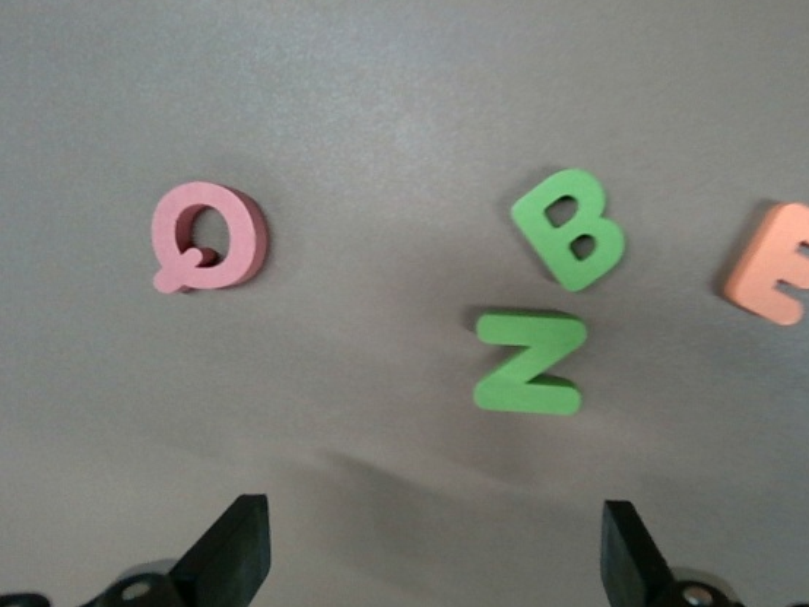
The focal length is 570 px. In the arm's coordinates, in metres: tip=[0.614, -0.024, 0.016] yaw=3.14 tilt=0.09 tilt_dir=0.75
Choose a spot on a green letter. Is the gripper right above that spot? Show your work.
Green letter: at (517, 385)
Going straight down, the gripper lands at: (444, 495)
Gap right in the picture: about 0.024 m
Gap up in the picture: about 0.038 m
Picture right, in the arm's axes = (cos(yaw), sin(yaw)) = (cos(3.14), sin(3.14)) = (-1.000, 0.002)
Picture up, in the arm's axes = (-sin(yaw), cos(yaw)) = (-0.002, -1.000)
Move = gap right * picture right + gap up * picture up = 0.024 * (-1.000, 0.002) + 0.038 * (-0.002, -1.000) = (-0.024, -0.038) m
New position = tip + move = (0.614, -0.024) + (-0.024, -0.038) = (0.590, -0.062) m
Distance to move = sqrt((-0.024)^2 + (-0.038)^2) = 0.045 m
Lined up (within 0.02 m)? 0.045 >= 0.02, so no
